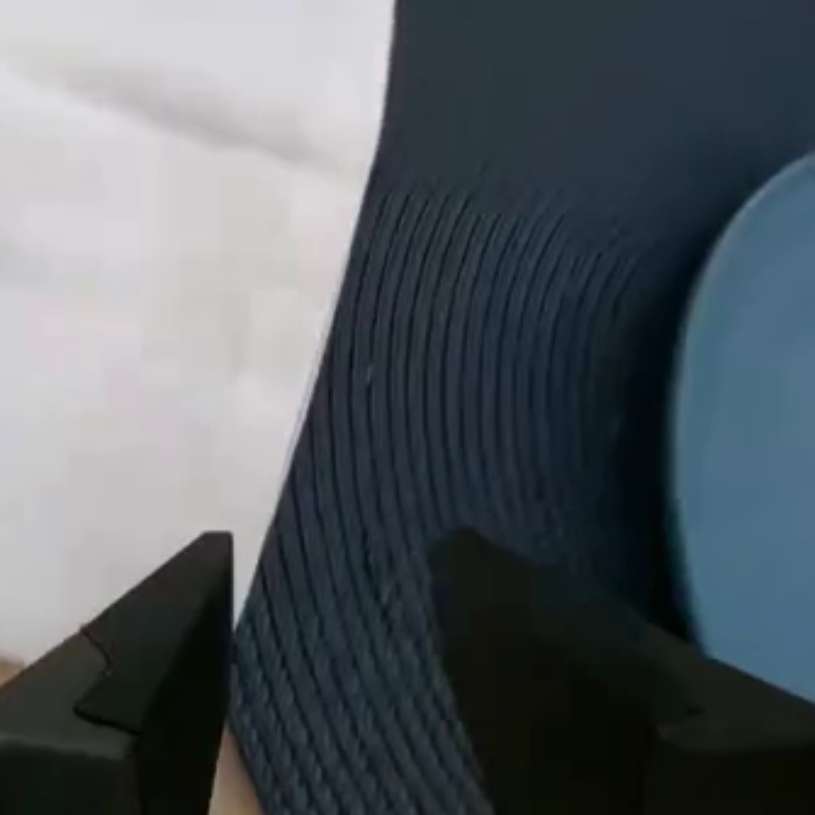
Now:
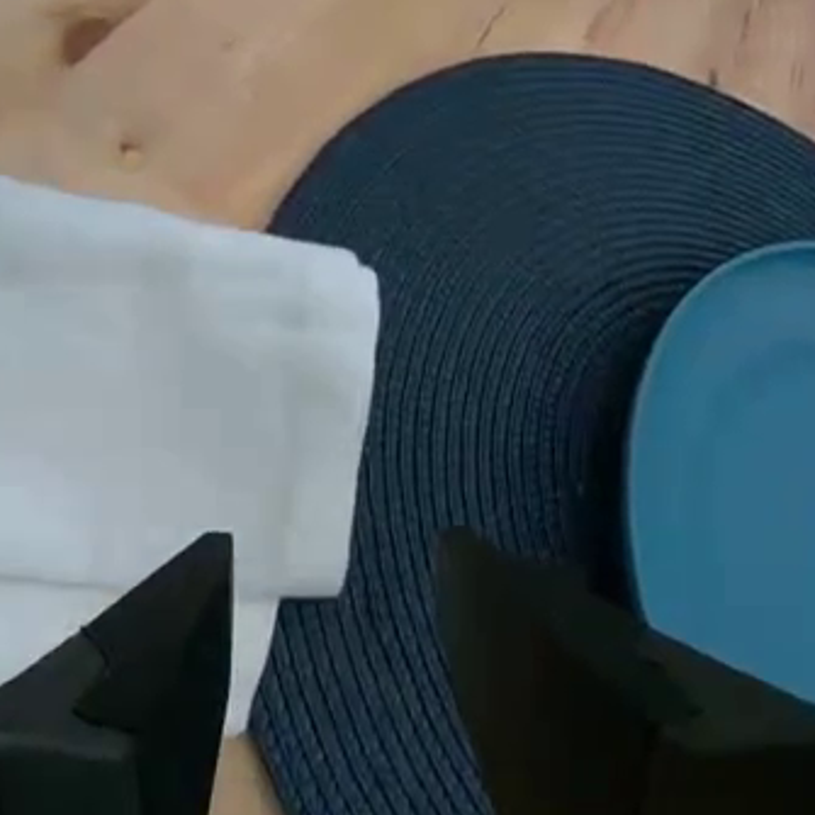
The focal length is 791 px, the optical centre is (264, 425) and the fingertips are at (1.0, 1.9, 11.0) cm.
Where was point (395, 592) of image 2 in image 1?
[398, 543]
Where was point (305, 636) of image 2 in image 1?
[290, 595]
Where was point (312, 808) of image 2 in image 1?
[293, 798]
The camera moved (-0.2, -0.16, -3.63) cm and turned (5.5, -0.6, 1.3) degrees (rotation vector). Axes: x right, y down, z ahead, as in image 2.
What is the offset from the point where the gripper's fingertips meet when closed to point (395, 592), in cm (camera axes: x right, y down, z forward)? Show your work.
Match in image 1: (398, 543)
Lens distortion: small
With the camera's turn undone = (398, 543) rotated by (-5.5, 0.6, -1.3) degrees = (413, 619)
Parallax in y = 619 - 592 = 27 px
Pixels from centre = 619 - 425 = 194 px
Depth = (focal length × move down - pixels from centre × move ahead) / parallax = (791 × (-0.16) - 194 × (-3.63)) / 27 = (-126.56 - (-704.22)) / 27 = 577.66 / 27 = 21.4 cm
Right of the camera = (x - centre x) × depth / focal length = (395 - 264) × 21.4 / 791 = 3.5 cm
Down from the camera = (y - centre y) × depth / focal length = (592 - 425) × 21.4 / 791 = 4.5 cm
Offset = (right, down, depth) - fingertips = (3.5, 4.5, 21.4) - (1.0, 1.9, 11.0) = (2.5, 2.6, 10.4) cm
Would the fingertips close on that exact spot? no
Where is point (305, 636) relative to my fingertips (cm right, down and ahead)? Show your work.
Match in image 1: (290, 595)
Lens distortion: small
With the camera's turn undone = (290, 595) rotated by (-5.5, 0.6, -1.3) degrees = (304, 676)
Parallax in y = 676 - 636 = 40 px
Pixels from centre = 676 - 425 = 251 px
Depth = (focal length × move down - pixels from centre × move ahead) / parallax = (791 × (-0.16) - 251 × (-3.63)) / 40 = (-126.56 - (-911.13)) / 40 = 784.57 / 40 = 19.6 cm
Right of the camera = (x - centre x) × depth / focal length = (305 - 264) × 19.6 / 791 = 1.0 cm
Down from the camera = (y - centre y) × depth / focal length = (636 - 425) × 19.6 / 791 = 5.2 cm
Offset = (right, down, depth) - fingertips = (1.0, 5.2, 19.6) - (1.0, 1.9, 11.0) = (0.0, 3.3, 8.6) cm
Would the fingertips close on that exact spot? no
